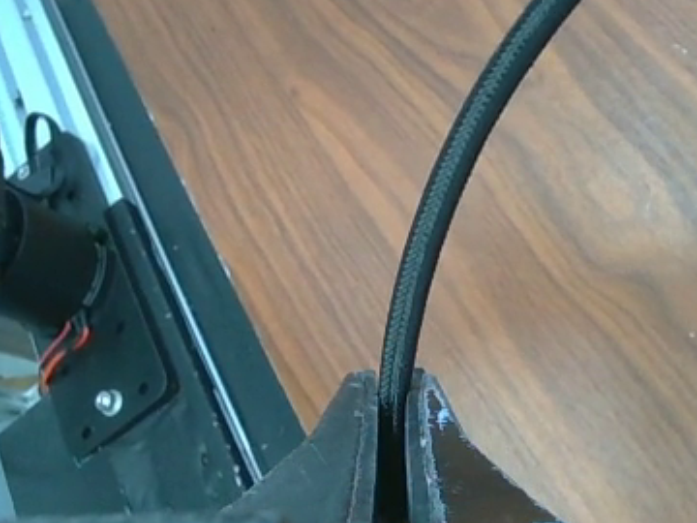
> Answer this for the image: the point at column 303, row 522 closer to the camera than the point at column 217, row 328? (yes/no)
yes
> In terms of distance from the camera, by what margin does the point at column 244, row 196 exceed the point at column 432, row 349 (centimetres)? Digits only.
8.1
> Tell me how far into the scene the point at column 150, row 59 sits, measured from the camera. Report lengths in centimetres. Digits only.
49.1
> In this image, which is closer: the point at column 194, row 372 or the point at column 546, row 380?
point at column 546, row 380
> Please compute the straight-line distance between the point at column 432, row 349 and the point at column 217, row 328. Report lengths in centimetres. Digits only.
12.0
